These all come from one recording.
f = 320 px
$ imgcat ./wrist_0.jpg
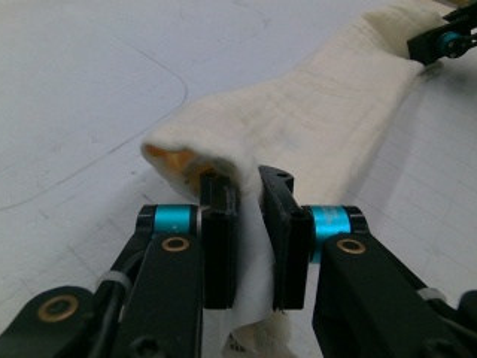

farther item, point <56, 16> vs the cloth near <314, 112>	Point <56, 16>
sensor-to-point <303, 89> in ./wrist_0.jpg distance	20.5 centimeters
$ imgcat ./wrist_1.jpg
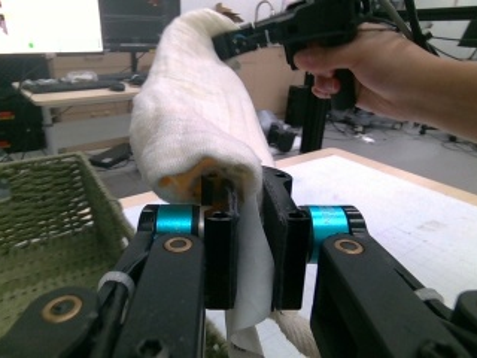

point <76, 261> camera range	38.3 centimeters
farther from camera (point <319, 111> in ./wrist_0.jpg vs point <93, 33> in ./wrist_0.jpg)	Point <93, 33> in ./wrist_0.jpg
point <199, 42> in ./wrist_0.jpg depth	25.2 centimeters
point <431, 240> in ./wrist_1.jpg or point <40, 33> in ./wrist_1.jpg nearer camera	Point <431, 240> in ./wrist_1.jpg
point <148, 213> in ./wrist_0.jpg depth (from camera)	8.0 centimeters
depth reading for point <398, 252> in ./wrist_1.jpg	45.9 centimeters
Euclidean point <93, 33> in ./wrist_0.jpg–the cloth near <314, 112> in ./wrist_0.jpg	17.3 centimeters
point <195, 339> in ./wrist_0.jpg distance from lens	4.7 centimeters
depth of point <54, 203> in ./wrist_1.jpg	40.6 centimeters
